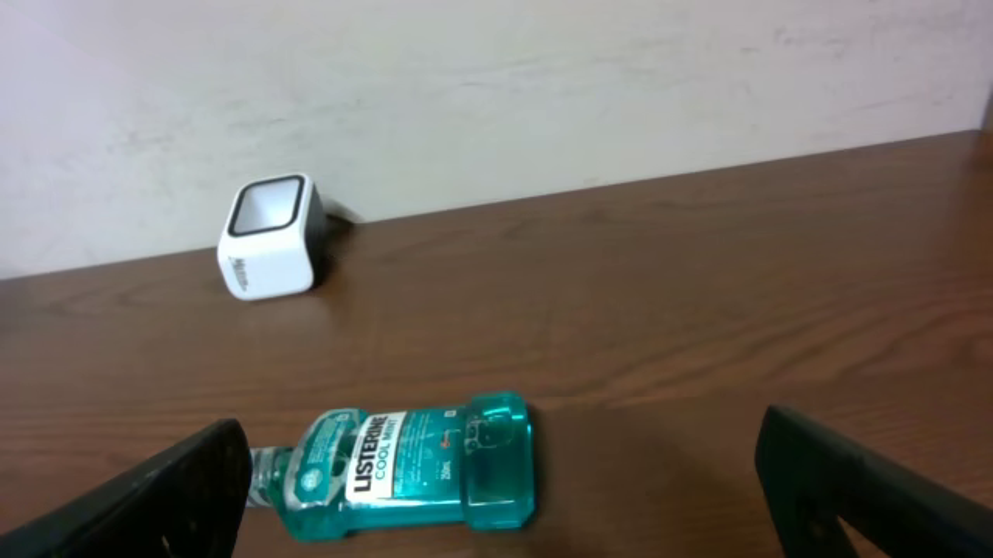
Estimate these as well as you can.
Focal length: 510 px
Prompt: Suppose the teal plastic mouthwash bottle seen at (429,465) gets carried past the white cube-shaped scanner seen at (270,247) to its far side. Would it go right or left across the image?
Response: left

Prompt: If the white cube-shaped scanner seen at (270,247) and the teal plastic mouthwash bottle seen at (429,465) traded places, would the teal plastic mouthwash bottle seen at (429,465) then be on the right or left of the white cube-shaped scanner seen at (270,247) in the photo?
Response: left

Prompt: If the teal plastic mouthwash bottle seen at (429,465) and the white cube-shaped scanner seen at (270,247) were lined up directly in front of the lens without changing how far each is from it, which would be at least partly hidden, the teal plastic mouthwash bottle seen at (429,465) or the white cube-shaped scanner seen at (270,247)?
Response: the white cube-shaped scanner

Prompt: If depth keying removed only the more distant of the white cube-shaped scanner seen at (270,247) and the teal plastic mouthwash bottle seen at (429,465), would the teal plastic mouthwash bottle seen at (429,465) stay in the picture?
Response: yes

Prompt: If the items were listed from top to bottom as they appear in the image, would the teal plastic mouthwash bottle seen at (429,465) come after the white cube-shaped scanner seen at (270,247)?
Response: yes

